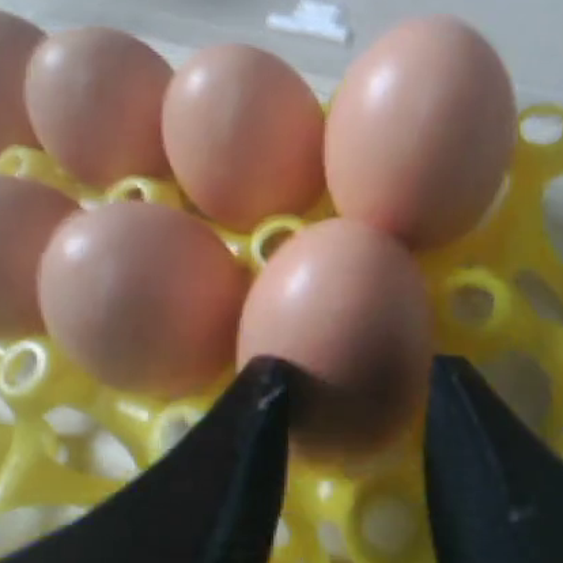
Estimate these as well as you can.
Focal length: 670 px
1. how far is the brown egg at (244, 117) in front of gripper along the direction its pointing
Around 5.4 cm.
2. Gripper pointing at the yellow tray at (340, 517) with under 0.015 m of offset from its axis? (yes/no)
No.
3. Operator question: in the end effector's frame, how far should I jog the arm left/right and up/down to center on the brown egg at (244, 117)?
2.7 cm left / 4.1 cm up.
